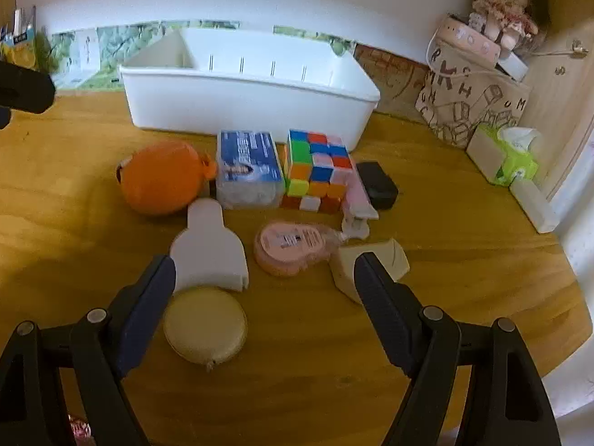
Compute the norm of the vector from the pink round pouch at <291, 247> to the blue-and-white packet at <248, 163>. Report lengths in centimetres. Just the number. 8.7
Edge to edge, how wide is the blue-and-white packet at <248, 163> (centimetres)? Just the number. 5.8
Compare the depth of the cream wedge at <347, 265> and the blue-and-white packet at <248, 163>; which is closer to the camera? cream wedge
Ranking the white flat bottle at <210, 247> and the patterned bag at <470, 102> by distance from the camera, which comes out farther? patterned bag
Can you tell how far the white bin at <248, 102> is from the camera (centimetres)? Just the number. 29.9
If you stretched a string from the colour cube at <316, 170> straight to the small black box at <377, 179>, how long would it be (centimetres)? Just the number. 8.7
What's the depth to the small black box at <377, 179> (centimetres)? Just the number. 27.6
